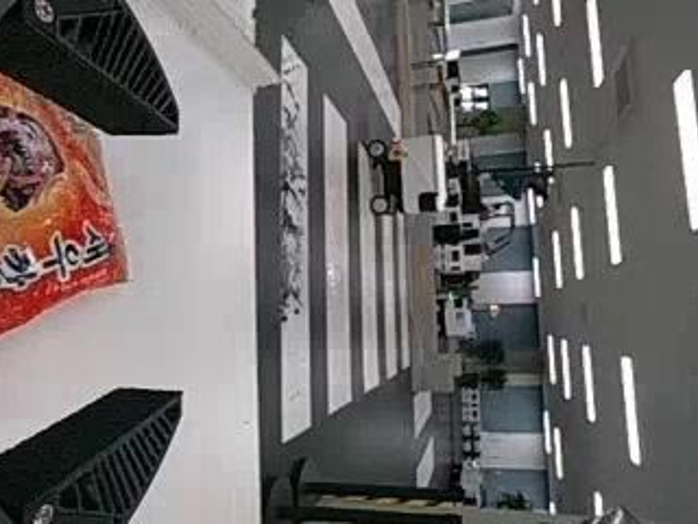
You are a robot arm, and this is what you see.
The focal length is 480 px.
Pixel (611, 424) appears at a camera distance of 21.4 ft.
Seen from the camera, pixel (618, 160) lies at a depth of 18.4 ft.
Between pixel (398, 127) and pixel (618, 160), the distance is 9.1 ft.
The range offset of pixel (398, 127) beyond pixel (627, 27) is 4.5 ft.
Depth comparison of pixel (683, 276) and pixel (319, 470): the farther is pixel (683, 276).
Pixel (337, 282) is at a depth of 11.3 ft.
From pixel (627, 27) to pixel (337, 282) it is 14.6 ft.
